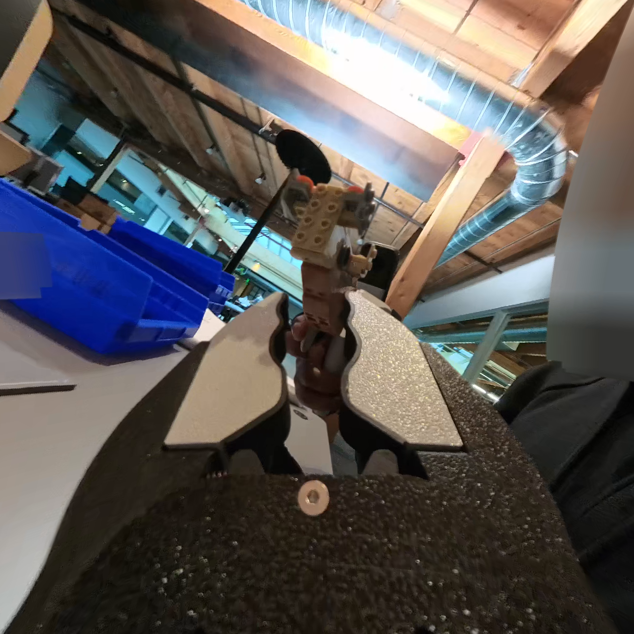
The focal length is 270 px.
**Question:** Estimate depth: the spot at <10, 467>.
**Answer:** Around 0.14 meters.

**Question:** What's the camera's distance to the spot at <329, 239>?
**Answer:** Around 0.11 meters.

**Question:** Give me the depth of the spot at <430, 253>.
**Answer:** Around 1.82 meters.

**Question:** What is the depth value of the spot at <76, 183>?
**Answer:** Around 2.31 meters.

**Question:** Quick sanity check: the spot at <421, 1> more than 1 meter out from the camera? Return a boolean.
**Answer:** True

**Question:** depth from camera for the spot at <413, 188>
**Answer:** Around 2.12 meters.

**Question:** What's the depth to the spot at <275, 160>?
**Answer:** Around 4.50 meters.

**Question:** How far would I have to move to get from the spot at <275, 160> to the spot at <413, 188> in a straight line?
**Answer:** Around 3.22 meters.

